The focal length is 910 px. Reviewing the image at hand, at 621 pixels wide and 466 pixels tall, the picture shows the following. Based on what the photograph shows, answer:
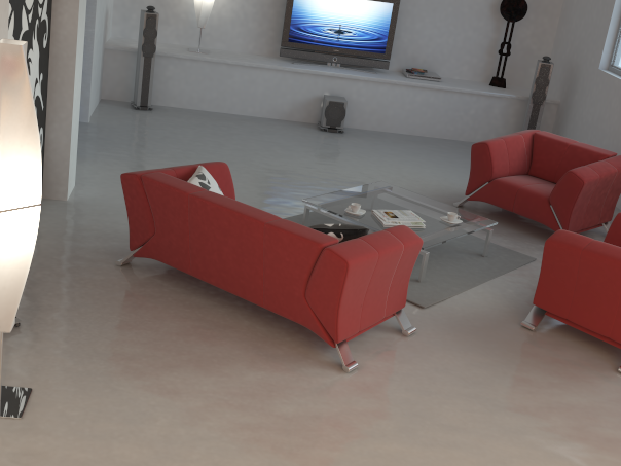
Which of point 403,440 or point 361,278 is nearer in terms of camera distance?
point 403,440

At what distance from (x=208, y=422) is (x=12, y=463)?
978mm

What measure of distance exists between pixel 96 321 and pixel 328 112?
5769 mm

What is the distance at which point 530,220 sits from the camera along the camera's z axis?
856 centimetres

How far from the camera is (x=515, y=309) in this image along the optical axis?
6530 mm

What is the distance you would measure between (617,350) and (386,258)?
186 cm

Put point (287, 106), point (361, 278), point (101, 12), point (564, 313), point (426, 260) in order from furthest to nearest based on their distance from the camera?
1. point (287, 106)
2. point (101, 12)
3. point (426, 260)
4. point (564, 313)
5. point (361, 278)

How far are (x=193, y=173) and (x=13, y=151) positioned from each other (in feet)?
7.63

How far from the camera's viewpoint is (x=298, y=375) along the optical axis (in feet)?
16.9

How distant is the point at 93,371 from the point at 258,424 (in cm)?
96

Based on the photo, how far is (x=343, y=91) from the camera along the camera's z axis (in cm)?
1092

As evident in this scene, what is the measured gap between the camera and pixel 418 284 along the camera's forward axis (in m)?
6.67

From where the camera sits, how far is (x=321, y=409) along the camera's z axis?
4856mm

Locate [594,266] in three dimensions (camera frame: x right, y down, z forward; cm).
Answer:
(181, 21, 589)

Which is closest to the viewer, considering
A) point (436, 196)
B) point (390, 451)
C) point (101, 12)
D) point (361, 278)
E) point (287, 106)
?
point (390, 451)

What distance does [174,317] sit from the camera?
5.61 m

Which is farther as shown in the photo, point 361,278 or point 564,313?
point 564,313

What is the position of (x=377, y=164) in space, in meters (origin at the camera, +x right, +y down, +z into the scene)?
(0.71, -0.73, 9.68)

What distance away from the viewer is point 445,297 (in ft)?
21.4

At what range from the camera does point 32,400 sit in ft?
14.8

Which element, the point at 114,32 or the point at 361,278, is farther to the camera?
the point at 114,32

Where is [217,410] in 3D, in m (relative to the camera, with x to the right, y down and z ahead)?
(-0.48, 0.91, 4.69)

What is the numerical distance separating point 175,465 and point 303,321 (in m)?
1.43
